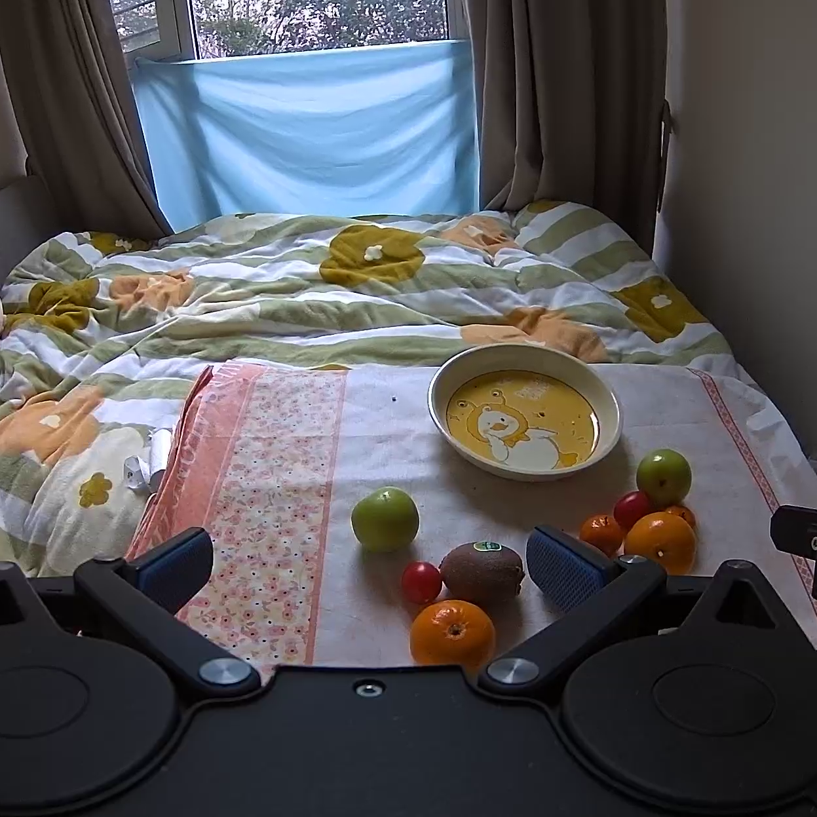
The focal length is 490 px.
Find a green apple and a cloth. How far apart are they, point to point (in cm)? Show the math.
Green apple: at (385, 519), depth ~ 37.2 cm
Cloth: at (571, 43), depth ~ 97.4 cm
Offset across the image ~ 125.7 cm
Depth offset = 97.4 - 37.2 = 60.2 cm
Total distance = sqrt(offset across the image**2 + depth offset**2) = sqrt(125.7**2 + 60.2**2) = 139.4 cm
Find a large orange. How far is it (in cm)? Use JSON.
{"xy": [451, 631], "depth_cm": 29.4}
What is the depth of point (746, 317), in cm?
95.9
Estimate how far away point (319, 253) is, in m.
1.20
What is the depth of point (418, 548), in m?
0.40
